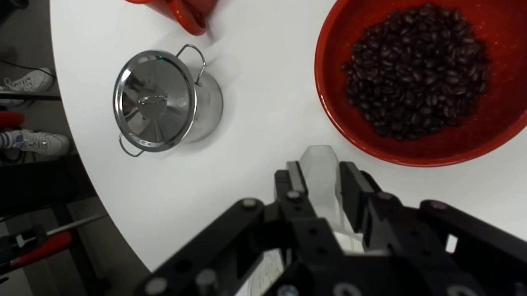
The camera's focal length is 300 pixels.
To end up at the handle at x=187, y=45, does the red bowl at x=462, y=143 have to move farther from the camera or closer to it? Farther.
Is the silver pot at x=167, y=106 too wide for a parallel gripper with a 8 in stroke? No.
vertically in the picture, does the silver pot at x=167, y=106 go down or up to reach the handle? Up.
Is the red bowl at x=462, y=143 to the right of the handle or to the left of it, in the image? Right.
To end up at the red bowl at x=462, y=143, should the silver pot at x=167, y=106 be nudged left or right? Right.
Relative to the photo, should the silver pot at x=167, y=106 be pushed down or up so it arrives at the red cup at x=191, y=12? Up.
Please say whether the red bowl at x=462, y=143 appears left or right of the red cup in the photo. Right.
